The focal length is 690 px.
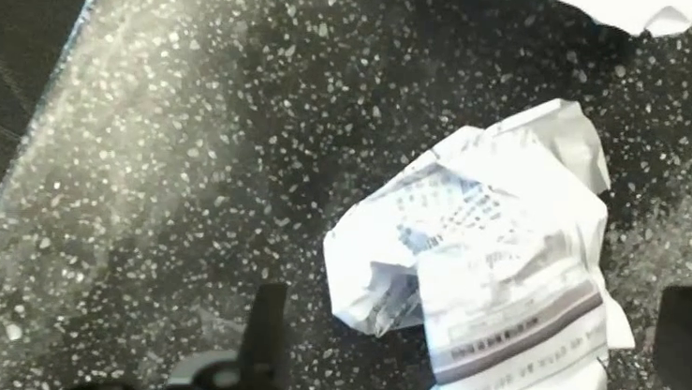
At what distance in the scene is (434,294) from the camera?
0.18 m

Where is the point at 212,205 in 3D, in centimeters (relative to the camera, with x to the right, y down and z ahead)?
(-4.4, 0.4, 22.7)

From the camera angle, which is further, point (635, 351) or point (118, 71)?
point (635, 351)

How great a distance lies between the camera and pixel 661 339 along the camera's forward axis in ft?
0.52

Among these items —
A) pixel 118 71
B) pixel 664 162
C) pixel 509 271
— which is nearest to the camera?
pixel 509 271

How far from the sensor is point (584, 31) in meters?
0.23

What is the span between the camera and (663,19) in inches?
7.26

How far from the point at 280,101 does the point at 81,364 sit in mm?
112

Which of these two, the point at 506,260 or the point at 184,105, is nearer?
the point at 506,260

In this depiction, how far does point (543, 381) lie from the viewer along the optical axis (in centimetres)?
17.9

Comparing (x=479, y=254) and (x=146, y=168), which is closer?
(x=479, y=254)

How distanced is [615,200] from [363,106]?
0.318 ft

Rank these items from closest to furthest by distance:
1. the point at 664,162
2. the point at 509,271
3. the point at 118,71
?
the point at 509,271
the point at 118,71
the point at 664,162

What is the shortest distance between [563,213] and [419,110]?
64mm

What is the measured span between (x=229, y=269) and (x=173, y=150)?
44 millimetres

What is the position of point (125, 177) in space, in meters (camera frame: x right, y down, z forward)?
(-0.071, -0.006, 0.222)

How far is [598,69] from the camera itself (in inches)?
9.16

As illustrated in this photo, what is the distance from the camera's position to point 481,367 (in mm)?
174

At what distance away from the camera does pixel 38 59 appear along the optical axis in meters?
1.03

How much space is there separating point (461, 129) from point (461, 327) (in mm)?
75

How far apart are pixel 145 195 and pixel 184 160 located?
0.02 m

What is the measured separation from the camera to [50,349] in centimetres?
23.2

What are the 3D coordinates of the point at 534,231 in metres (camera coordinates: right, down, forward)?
(0.049, 0.010, 0.180)
